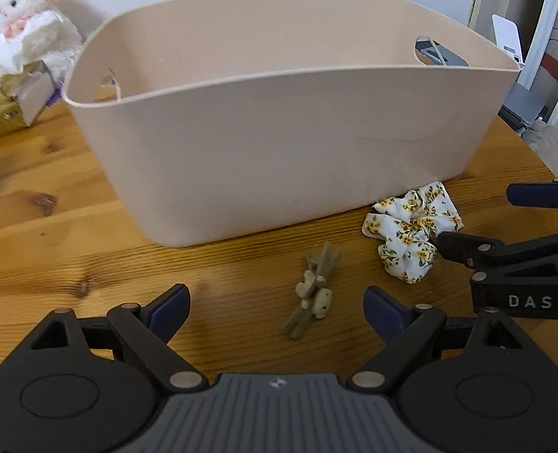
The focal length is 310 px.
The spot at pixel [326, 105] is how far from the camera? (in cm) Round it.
It's roughly 12cm from the lens.
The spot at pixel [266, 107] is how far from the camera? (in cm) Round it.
Estimated at 12cm.
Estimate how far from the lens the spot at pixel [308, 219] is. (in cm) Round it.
20cm.
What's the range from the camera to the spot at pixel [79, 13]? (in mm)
The depth is 372mm.
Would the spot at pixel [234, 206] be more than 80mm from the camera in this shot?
Yes
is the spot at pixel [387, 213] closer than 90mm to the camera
No
